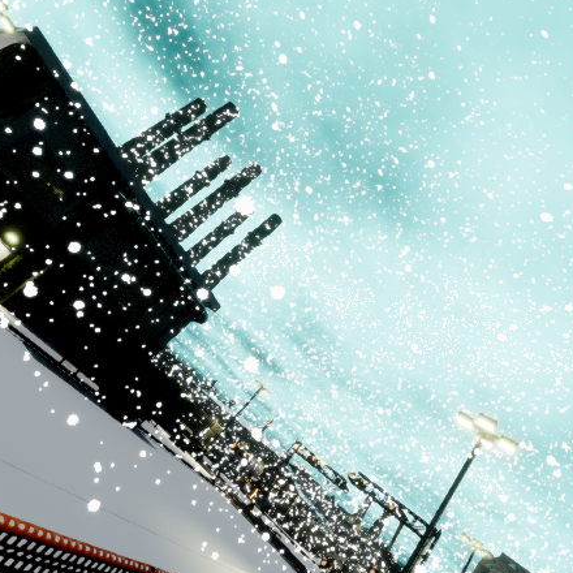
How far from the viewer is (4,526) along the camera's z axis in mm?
3452

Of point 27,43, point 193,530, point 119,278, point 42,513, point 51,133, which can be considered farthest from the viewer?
point 119,278

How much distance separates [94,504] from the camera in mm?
3556

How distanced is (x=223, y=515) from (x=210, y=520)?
6434 millimetres

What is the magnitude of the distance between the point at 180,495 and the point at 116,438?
13.8ft

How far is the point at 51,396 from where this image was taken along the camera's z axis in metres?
16.7

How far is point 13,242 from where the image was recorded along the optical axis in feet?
82.5

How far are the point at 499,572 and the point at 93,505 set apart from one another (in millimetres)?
3402

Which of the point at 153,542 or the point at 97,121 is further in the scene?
the point at 97,121

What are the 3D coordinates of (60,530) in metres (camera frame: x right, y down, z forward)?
(-3.62, 3.95, 7.04)

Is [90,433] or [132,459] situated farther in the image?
[132,459]

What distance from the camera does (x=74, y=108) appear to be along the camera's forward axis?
943 inches

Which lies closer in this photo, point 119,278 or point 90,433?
point 90,433

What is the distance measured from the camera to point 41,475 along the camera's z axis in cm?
828

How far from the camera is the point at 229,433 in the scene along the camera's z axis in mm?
81003

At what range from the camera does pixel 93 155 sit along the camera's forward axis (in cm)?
2636

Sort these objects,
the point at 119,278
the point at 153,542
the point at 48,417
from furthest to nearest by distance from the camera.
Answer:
the point at 119,278 > the point at 48,417 > the point at 153,542

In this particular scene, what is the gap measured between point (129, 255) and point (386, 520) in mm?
25175

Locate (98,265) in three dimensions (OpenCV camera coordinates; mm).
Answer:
(-12503, -1446, 28996)

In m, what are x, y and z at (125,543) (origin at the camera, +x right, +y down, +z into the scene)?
(-3.25, 5.27, 8.81)

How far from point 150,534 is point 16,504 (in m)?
4.95

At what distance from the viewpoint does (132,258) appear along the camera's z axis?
1201 inches

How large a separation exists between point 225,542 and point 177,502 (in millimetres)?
3295
